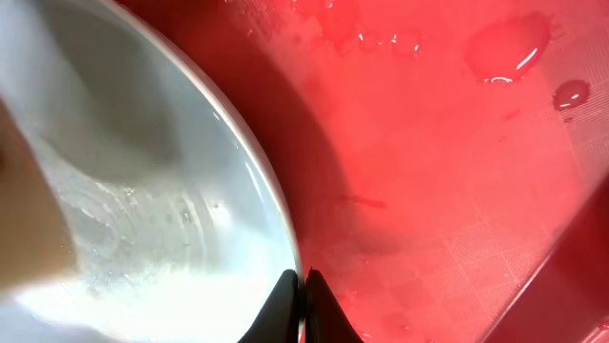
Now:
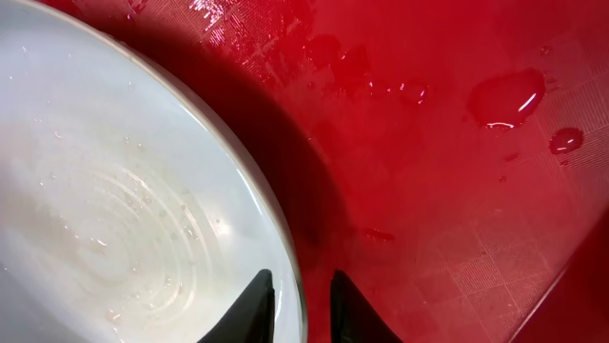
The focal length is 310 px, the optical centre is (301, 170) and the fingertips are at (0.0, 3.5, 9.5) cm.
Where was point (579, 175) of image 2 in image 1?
[585, 133]
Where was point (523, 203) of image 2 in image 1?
[524, 165]
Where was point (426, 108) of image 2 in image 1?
[421, 61]
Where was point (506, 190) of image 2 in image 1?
[507, 150]
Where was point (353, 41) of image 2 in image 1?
out of view
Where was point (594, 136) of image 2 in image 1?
[601, 89]
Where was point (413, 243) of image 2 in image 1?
[407, 211]
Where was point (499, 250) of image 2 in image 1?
[496, 216]
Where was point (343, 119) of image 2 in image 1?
[332, 77]
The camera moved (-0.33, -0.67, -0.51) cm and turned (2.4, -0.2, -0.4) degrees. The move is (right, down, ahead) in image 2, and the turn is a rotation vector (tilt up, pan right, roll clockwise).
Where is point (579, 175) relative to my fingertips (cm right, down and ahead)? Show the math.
In image 1: (585, 133)
Lens distortion: small
With the camera's turn undone = (585, 133) rotated by (-2.4, 0.2, 0.4) degrees = (586, 148)
Shift in y = 148 − 175 = -27 px
Pixels from centre = 148 − 170 = -22 px
Depth = (focal length × move down − pixels from centre × move ahead) ÷ shift = (310 × (-0.67) − (-22) × (-0.51)) ÷ (-27) = (-207.7 − 11.22) ÷ (-27) = -218.92 ÷ (-27) = 8.1 cm
Right of the camera = (x − centre x) × depth ÷ focal length = (579 − 301) × 8.1 ÷ 310 = 7.3 cm
Down from the camera = (y − centre y) × depth ÷ focal length = (175 − 170) × 8.1 ÷ 310 = 0.1 cm
From the fingertips = (right, down, depth) − fingertips = (7.3, 0.1, 8.1) − (0.0, 3.5, 9.5) = (7.3, -3.4, -1.4) cm
Would closing now pinch that exact spot? no
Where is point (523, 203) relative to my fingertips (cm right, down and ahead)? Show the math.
In image 1: (524, 165)
Lens distortion: small
With the camera's turn undone = (524, 165) rotated by (-2.4, 0.2, 0.4) degrees = (526, 180)
Shift in y = 180 − 203 = -23 px
Pixels from centre = 180 − 170 = 10 px
Depth = (focal length × move down − pixels from centre × move ahead) ÷ shift = (310 × (-0.67) − 10 × (-0.51)) ÷ (-23) = (-207.7 − (-5.1)) ÷ (-23) = -202.6 ÷ (-23) = 8.8 cm
Right of the camera = (x − centre x) × depth ÷ focal length = (523 − 301) × 8.8 ÷ 310 = 6.3 cm
Down from the camera = (y − centre y) × depth ÷ focal length = (203 − 170) × 8.8 ÷ 310 = 0.9 cm
From the fingertips = (right, down, depth) − fingertips = (6.3, 0.9, 8.8) − (0.0, 3.5, 9.5) = (6.3, -2.6, -0.7) cm
Would closing now pinch that exact spot? no
